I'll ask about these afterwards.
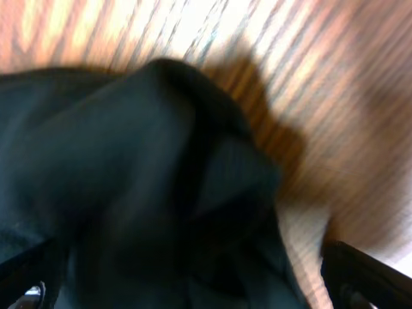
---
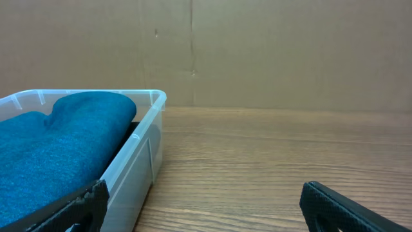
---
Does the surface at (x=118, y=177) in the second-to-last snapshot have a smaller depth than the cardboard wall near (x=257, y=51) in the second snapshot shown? Yes
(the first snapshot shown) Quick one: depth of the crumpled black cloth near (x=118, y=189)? 0.101 m
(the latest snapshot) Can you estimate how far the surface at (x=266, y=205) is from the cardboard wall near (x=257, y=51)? 0.411 m
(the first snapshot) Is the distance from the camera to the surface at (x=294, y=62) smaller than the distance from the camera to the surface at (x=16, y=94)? Yes
